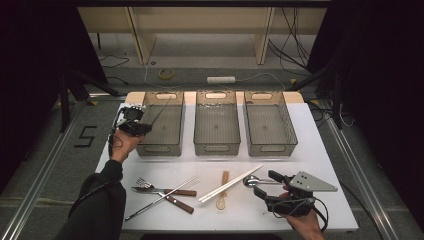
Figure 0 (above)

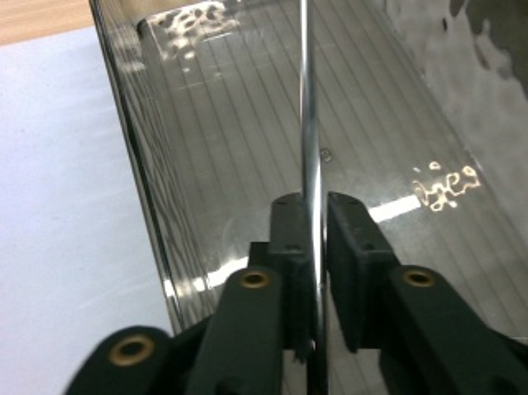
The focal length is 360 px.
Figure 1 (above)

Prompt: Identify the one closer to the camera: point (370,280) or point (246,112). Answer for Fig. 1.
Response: Point (370,280).

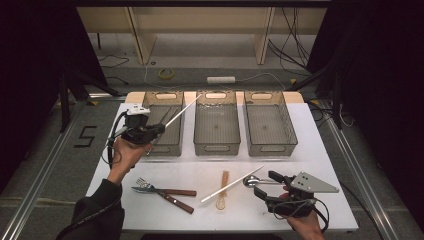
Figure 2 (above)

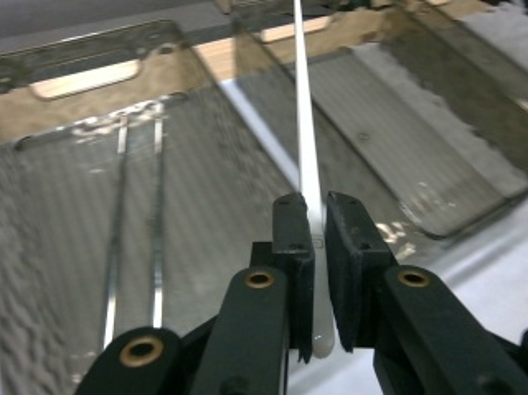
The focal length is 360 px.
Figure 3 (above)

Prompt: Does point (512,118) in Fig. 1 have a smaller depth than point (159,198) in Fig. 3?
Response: Yes.

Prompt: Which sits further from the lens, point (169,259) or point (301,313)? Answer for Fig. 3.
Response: Point (169,259).

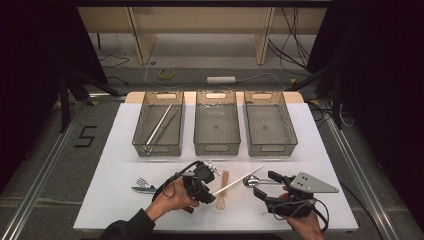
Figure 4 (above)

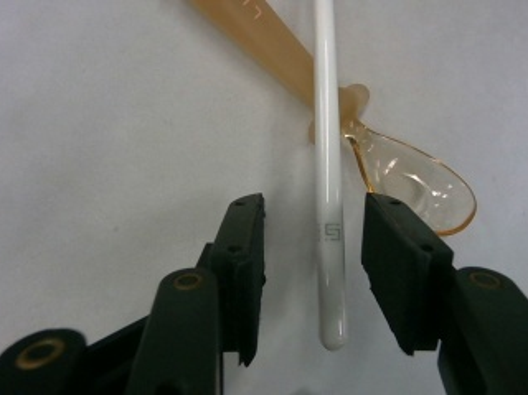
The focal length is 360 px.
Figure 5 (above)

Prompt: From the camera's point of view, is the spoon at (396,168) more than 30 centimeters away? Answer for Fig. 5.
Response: No.

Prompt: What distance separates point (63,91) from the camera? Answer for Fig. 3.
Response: About 30.2 centimeters.

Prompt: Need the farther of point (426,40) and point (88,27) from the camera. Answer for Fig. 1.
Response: Point (88,27).

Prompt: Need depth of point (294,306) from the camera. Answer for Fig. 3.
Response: About 7.6 centimeters.

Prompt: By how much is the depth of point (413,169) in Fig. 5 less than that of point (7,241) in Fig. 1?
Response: 5.0 centimeters.

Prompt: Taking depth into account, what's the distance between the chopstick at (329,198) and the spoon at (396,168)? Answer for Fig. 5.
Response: About 5.0 centimeters.

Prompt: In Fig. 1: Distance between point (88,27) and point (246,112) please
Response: About 11.9 centimeters.

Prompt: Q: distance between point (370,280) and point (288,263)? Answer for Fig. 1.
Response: About 1.8 centimeters.

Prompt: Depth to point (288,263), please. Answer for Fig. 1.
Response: About 7.7 centimeters.

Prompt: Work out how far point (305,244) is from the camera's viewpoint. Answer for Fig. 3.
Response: About 8.1 centimeters.

